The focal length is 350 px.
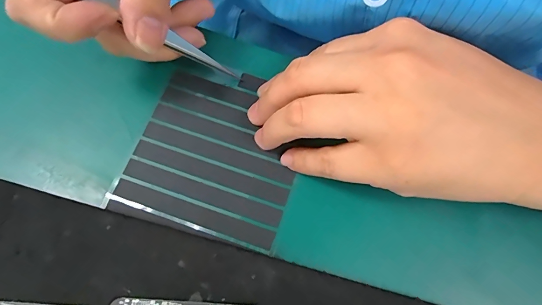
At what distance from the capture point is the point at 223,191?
0.20m

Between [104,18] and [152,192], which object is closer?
[104,18]

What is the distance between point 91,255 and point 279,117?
0.11 meters

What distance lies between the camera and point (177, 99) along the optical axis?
0.21m

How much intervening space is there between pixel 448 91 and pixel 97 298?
180mm

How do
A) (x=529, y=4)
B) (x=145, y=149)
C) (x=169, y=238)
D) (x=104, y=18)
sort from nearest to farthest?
(x=529, y=4)
(x=104, y=18)
(x=169, y=238)
(x=145, y=149)

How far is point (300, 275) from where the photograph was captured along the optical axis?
0.17 meters

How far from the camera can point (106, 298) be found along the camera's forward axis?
164 mm

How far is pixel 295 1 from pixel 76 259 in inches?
6.92

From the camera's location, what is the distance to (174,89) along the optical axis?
21.4cm

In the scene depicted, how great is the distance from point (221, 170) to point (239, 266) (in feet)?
0.18

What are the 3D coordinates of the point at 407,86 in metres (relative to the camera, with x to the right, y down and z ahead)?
(0.054, -0.026, 0.138)

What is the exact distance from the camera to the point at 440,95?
0.14m

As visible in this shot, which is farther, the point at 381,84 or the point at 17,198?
the point at 17,198

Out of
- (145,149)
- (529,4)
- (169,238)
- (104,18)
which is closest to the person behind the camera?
(529,4)

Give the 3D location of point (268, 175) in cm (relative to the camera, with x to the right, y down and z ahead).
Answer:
(-0.1, 1.3, 19.9)

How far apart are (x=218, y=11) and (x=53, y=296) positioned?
231mm

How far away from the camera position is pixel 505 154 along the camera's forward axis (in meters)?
0.14

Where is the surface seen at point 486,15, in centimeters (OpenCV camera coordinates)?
(8.9, -5.7, 14.5)

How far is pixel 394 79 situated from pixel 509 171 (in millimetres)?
62

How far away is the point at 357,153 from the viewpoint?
6.05 inches

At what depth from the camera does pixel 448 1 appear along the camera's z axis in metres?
0.15
